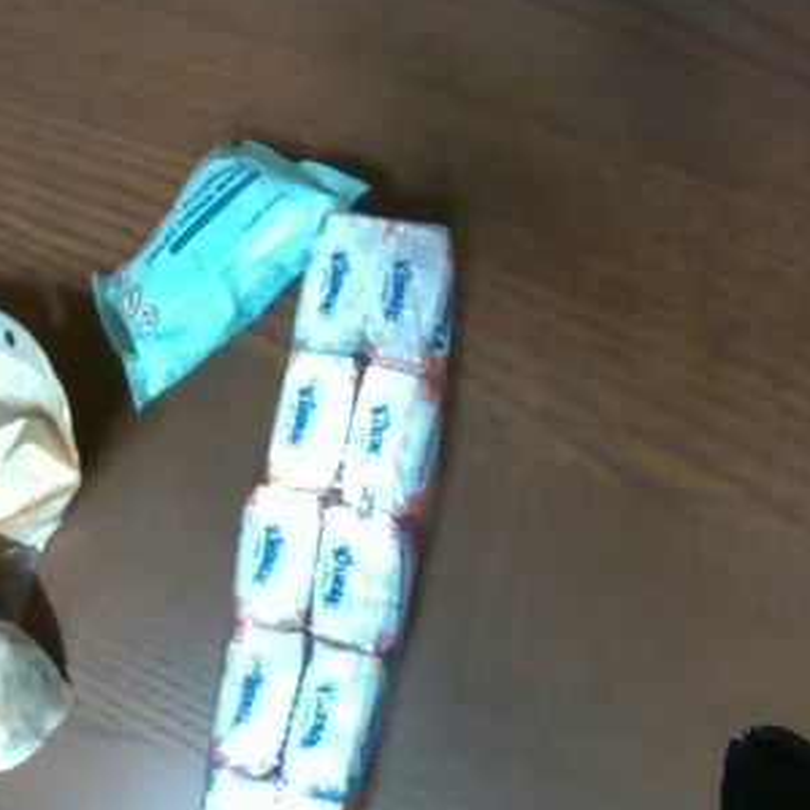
Prompt: The teal packet near 226,253 — how wide is it in reality (mm)? Answer in JSON.
Response: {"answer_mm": 57}

Prompt: How long is the teal packet near 226,253 please (mm)? Answer in JSON.
Response: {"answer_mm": 114}

